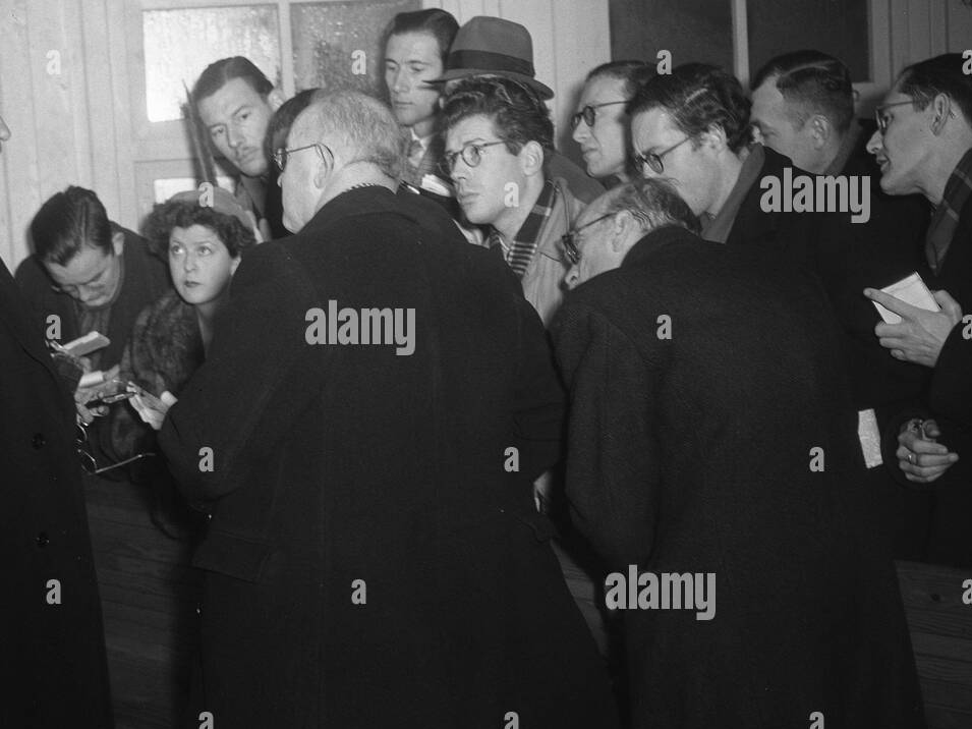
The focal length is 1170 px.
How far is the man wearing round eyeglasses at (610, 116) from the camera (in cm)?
344.5
